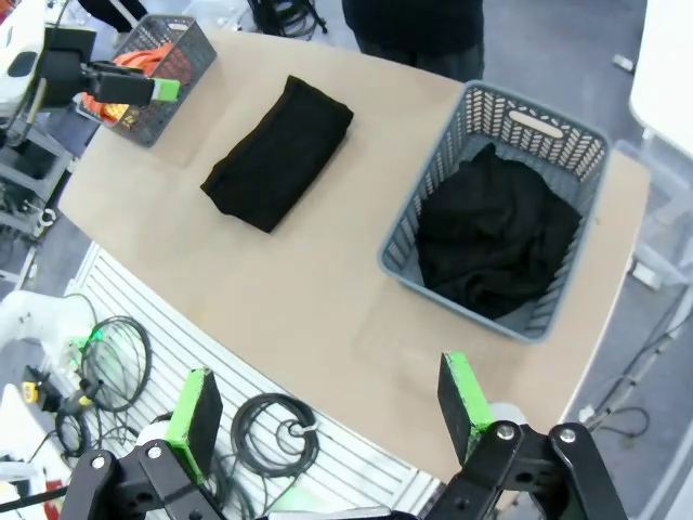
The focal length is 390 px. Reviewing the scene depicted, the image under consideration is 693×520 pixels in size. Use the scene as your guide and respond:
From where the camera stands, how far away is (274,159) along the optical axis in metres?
0.636

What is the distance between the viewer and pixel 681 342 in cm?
114.6

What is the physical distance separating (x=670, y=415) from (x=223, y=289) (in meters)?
1.659

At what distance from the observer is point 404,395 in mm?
544

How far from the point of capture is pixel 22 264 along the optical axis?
210.0 cm

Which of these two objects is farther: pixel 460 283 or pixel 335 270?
pixel 335 270

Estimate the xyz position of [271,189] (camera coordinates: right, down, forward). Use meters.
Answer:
(-0.122, -0.132, 0.628)

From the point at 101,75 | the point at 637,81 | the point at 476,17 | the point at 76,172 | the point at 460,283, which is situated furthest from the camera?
the point at 76,172

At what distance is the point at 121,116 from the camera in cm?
66.1

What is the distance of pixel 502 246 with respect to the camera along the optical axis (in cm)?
48.1

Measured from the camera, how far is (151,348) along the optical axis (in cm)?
83.5

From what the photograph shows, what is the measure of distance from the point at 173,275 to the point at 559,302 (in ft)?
2.072

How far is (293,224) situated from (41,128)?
3.277 metres

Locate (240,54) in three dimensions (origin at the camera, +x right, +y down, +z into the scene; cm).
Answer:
(-23.7, -48.6, 78.0)

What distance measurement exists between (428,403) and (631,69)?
77.02 inches

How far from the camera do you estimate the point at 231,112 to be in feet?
2.434

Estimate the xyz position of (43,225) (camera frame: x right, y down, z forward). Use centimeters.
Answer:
(-200.3, -29.0, 205.9)

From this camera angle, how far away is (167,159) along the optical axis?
29.87 inches

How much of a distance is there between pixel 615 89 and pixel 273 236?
5.917 ft

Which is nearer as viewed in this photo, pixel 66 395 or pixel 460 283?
pixel 460 283

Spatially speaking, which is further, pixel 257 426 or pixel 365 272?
pixel 257 426

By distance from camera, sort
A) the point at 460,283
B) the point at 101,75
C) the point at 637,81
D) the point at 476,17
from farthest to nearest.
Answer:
the point at 476,17 > the point at 637,81 > the point at 460,283 > the point at 101,75

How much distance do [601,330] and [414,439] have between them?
12.51 inches
